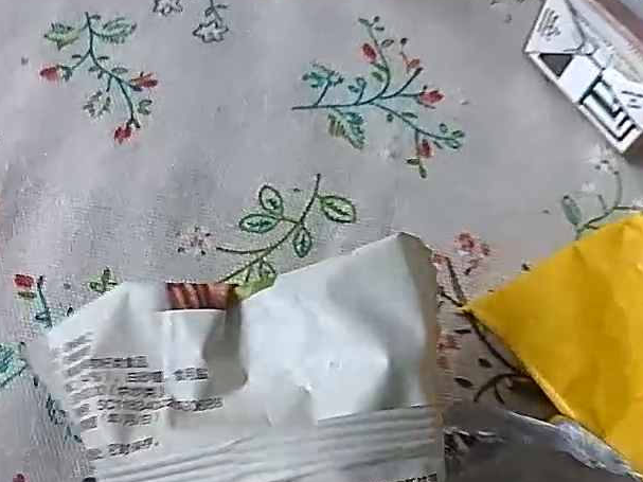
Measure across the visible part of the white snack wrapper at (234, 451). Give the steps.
Actual size ~ 6.2 cm
Edges: (86, 459), (443, 441)
Apparent size = sqrt((443 - 86)**2 + (459 - 441)**2) = 357 px
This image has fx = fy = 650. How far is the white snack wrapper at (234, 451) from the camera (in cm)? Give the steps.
Distance from the camera = focal length * actual size / apparent size = 650 * 6.2 / 357 = 11.3 cm
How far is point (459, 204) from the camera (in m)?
0.170
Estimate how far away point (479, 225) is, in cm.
16.8
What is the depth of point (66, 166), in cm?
17.1
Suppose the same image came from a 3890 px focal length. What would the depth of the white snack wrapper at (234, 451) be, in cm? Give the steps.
Distance from the camera = focal length * actual size / apparent size = 3890 * 6.2 / 357 = 67.6 cm
